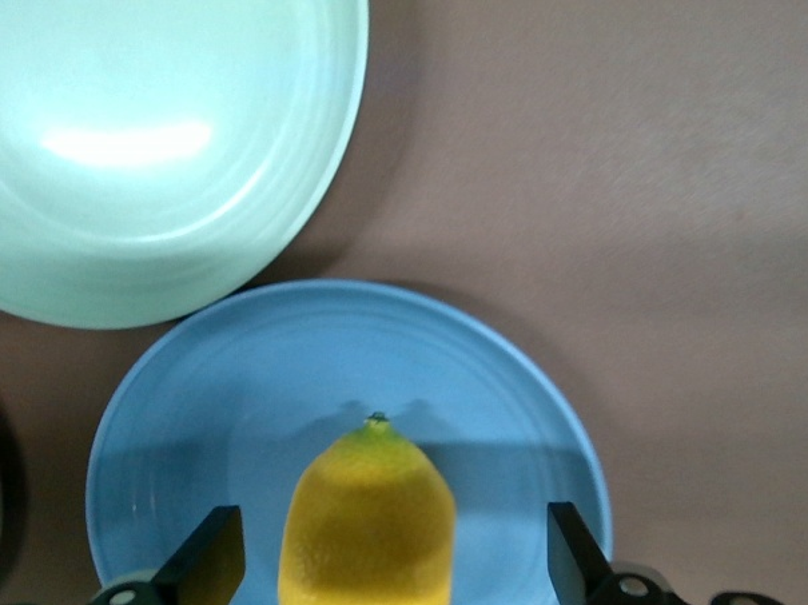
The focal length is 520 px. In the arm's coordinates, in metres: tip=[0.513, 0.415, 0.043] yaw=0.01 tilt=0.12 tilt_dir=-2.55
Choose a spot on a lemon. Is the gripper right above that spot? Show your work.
Lemon: at (369, 526)
Where the gripper would land: (396, 510)
Gap right in the picture ≈ -0.007 m
Gap up in the picture ≈ 0.000 m
Picture right, in the arm's axes = (cos(yaw), sin(yaw)) = (cos(0.01), sin(0.01)) = (1.000, 0.010)
Picture up, in the arm's axes = (-sin(yaw), cos(yaw)) = (-0.010, 1.000)
Move = gap right × picture right + gap up × picture up = -0.007 × (1.000, 0.010) + 0.000 × (-0.010, 1.000) = (-0.007, 0.000) m
New position = tip + move = (0.513, 0.415) + (-0.007, 0.000) = (0.506, 0.415) m
Length of the move = √((-0.007)² + 0.000²) = 0.007 m
Lined up (within 0.02 m)? 0.007 < 0.02, so yes
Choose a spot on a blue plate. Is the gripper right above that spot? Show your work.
Blue plate: at (247, 390)
Where the gripper would land: (396, 510)
Gap right in the picture ≈ -0.064 m
Gap up in the picture ≈ 0.027 m
Picture right, in the arm's axes = (cos(yaw), sin(yaw)) = (cos(0.01), sin(0.01)) = (1.000, 0.010)
Picture up, in the arm's axes = (-sin(yaw), cos(yaw)) = (-0.010, 1.000)
Move = gap right × picture right + gap up × picture up = -0.064 × (1.000, 0.010) + 0.027 × (-0.010, 1.000) = (-0.064, 0.026) m
New position = tip + move = (0.513, 0.415) + (-0.064, 0.026) = (0.449, 0.441) m
Length of the move = √((-0.064)² + 0.026²) = 0.069 m
Lined up (within 0.02 m)? 0.069 ≥ 0.02, so no
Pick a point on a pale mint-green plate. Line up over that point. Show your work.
Pale mint-green plate: at (176, 132)
Where the gripper would land: (396, 510)
Gap right in the picture ≈ -0.083 m
Gap up in the picture ≈ 0.124 m
Picture right, in the arm's axes = (cos(yaw), sin(yaw)) = (cos(0.01), sin(0.01)) = (1.000, 0.010)
Picture up, in the arm's axes = (-sin(yaw), cos(yaw)) = (-0.010, 1.000)
Move = gap right × picture right + gap up × picture up = -0.083 × (1.000, 0.010) + 0.124 × (-0.010, 1.000) = (-0.084, 0.123) m
New position = tip + move = (0.513, 0.415) + (-0.084, 0.123) = (0.429, 0.538) m
Length of the move = √((-0.084)² + 0.123²) = 0.149 m
Lined up before moving (within 0.02 m)? 0.149 ≥ 0.02, so no
